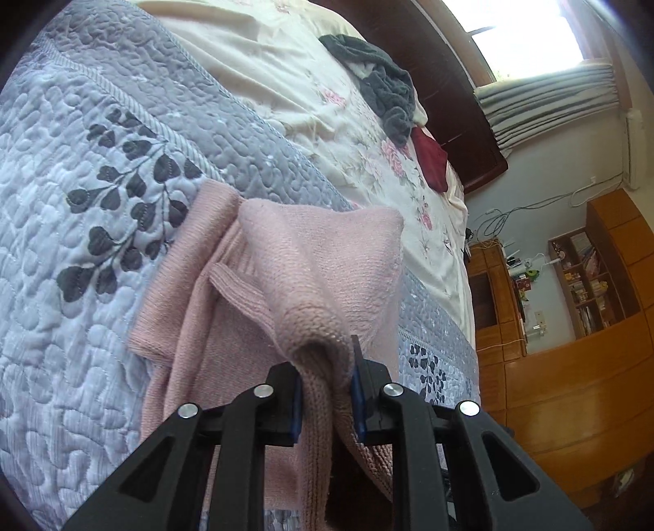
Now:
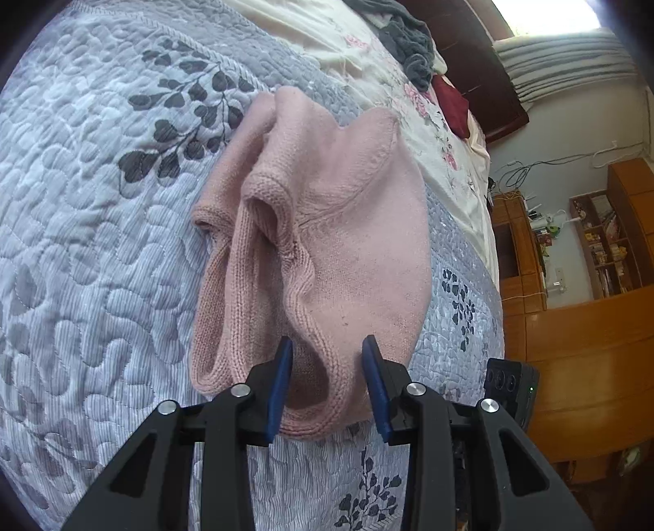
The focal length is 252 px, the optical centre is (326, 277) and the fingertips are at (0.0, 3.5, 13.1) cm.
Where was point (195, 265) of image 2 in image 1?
[136, 390]
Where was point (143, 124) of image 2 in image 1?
[78, 232]
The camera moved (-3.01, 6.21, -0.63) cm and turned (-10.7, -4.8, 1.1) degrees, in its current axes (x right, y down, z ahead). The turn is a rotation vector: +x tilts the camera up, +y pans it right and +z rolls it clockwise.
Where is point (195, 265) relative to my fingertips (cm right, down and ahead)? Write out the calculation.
In image 1: (136, 390)
Lens distortion: too large to triangulate
Depth ≈ 15.0 cm
Right of the camera ≈ -8.7 cm
Down from the camera ≈ -0.8 cm
From the fingertips = (right, down, depth) − fingertips = (-8.7, -0.8, 15.0) − (0.0, 3.5, 13.1) = (-8.7, -4.3, 1.9) cm
Between the fingers? no
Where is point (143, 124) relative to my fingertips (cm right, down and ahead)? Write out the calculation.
In image 1: (78, 232)
Lens distortion: too large to triangulate
Depth ≈ 12.1 cm
Right of the camera ≈ -13.5 cm
Down from the camera ≈ -11.3 cm
From the fingertips = (right, down, depth) − fingertips = (-13.5, -11.3, 12.1) − (0.0, 3.5, 13.1) = (-13.5, -14.8, -1.0) cm
Between the fingers? no
